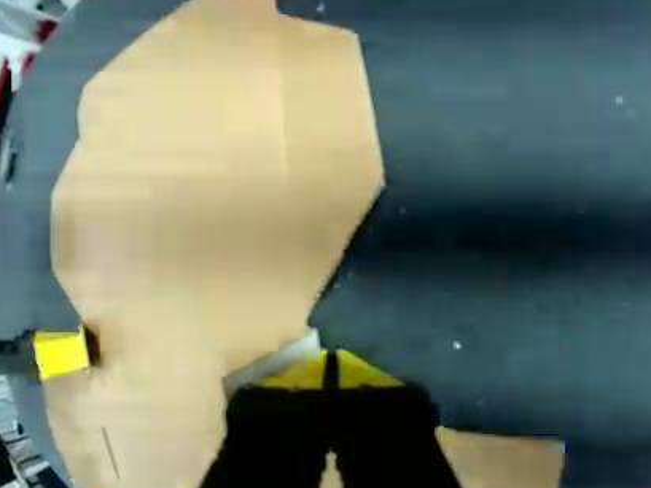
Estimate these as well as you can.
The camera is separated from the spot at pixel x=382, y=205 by 107 millimeters.
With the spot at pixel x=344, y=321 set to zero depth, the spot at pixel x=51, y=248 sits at 106 millimeters.
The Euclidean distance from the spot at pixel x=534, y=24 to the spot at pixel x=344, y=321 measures 129 millimeters.
